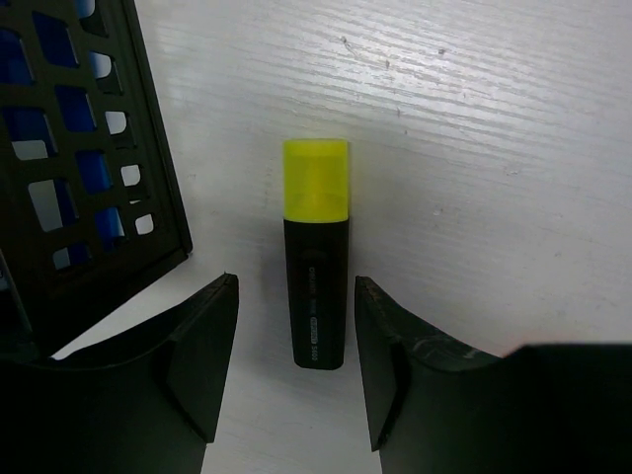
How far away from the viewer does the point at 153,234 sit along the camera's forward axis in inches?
6.31

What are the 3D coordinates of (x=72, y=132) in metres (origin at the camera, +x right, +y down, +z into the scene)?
(-0.075, -0.034, 0.122)

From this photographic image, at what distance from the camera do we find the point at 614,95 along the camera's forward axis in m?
0.140

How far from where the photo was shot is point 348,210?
16.2 cm

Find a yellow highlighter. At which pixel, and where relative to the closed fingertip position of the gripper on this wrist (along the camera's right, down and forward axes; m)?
(316, 267), offset (0.009, -0.006, 0.013)

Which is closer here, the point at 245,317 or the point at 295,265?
the point at 295,265

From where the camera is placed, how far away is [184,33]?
16.1 cm

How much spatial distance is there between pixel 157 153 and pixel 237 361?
0.111 m

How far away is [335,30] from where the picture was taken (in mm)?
150

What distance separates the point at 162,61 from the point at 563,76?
0.160m

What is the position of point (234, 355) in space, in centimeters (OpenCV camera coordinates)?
(-3.9, 6.0, 20.2)

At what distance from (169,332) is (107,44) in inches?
4.60

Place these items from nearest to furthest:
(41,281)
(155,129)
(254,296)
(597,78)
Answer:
(41,281)
(597,78)
(155,129)
(254,296)

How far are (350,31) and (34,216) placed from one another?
0.126 meters

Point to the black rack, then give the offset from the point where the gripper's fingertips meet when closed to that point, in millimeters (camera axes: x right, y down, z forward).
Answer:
(163, 158), offset (-59, -53, 22)

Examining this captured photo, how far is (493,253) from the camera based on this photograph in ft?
0.537

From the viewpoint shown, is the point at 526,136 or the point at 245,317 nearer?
the point at 526,136

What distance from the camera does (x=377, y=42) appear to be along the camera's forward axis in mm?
149

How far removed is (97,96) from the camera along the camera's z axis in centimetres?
13.5
